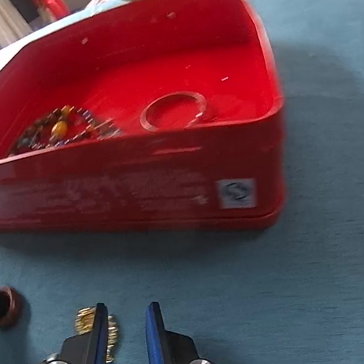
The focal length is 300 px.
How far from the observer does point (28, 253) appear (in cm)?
17.4

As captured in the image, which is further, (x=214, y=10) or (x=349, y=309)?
(x=214, y=10)

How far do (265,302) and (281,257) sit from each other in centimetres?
2.4

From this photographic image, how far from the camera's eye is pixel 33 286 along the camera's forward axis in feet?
0.513

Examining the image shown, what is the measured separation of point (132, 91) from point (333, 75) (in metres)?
0.183

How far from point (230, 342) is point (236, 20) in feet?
0.914

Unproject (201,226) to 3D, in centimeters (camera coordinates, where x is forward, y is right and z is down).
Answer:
(15.0, 1.0, 2.2)

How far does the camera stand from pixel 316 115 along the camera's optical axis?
0.633ft

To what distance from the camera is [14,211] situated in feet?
0.534

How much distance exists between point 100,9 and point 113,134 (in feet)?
1.629

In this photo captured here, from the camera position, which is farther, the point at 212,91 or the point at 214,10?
the point at 214,10

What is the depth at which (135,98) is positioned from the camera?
0.258m

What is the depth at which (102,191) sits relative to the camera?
13.7 centimetres

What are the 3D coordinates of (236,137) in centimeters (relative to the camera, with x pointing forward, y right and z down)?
(10.5, 2.0, -1.6)

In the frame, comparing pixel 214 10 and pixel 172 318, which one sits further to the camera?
pixel 214 10

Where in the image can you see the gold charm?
(85,319)

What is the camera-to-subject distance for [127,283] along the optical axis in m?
0.146

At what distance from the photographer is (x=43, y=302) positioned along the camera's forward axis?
148 millimetres

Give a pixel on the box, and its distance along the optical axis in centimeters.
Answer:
[125,191], 13.6 centimeters
